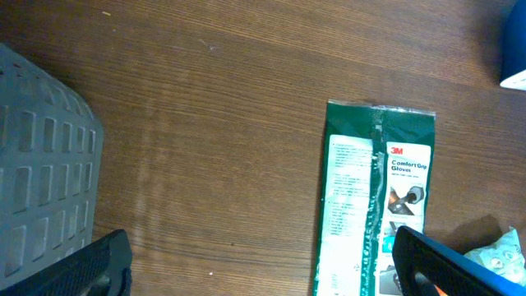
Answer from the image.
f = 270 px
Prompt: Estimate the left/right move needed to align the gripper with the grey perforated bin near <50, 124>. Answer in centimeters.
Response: Approximately 16.0 centimeters to the left.

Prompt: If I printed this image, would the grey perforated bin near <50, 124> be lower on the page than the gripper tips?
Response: No.

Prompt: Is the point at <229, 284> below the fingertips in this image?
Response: Yes.

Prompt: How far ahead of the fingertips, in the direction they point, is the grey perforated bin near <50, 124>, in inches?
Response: 4.6 inches forward.

